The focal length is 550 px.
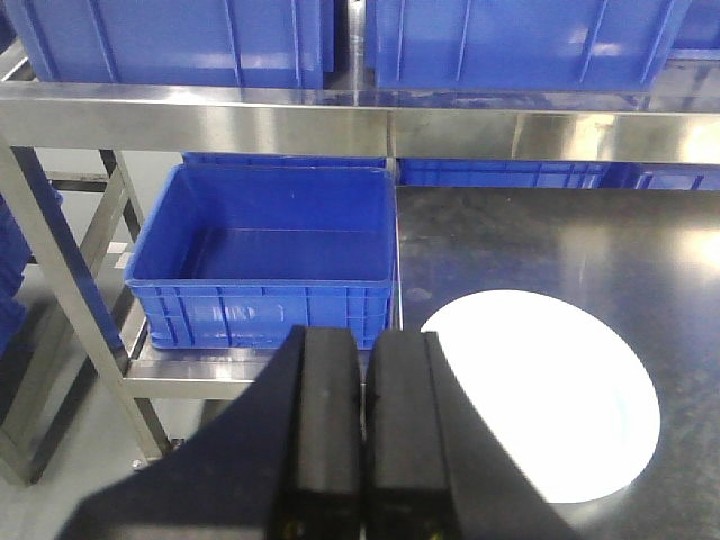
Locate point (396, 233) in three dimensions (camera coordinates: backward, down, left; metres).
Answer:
(-0.548, -0.011, -0.050)

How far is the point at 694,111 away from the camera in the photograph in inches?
21.85

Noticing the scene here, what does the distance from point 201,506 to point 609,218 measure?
2.003 feet

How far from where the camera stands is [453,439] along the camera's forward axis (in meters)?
0.082

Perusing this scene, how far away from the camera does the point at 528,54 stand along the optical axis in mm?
573

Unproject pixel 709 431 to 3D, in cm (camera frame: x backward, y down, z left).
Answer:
(-41.3, 13.8, -26.8)

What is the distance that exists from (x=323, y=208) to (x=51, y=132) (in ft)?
2.045

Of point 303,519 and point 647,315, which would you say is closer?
point 303,519

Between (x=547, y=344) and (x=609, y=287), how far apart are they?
98 mm

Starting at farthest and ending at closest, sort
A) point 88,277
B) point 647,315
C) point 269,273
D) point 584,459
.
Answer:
point 269,273
point 88,277
point 647,315
point 584,459

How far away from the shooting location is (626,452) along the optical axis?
1.296 ft

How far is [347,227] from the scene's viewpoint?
1.188m

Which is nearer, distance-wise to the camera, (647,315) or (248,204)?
(647,315)

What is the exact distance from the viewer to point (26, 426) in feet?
3.750

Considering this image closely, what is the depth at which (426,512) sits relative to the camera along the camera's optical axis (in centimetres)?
7.4

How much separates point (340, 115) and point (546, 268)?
0.254 metres

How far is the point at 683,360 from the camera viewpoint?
0.459 metres

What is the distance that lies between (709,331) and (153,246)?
80.9 centimetres

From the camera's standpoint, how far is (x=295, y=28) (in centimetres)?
54.4

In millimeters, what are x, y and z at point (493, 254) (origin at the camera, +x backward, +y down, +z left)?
(-555, 10, -147)

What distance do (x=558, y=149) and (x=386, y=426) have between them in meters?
0.558

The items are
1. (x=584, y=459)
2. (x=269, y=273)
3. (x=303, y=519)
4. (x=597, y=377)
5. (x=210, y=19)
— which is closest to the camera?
(x=303, y=519)

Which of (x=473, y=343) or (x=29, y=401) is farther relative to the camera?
(x=29, y=401)
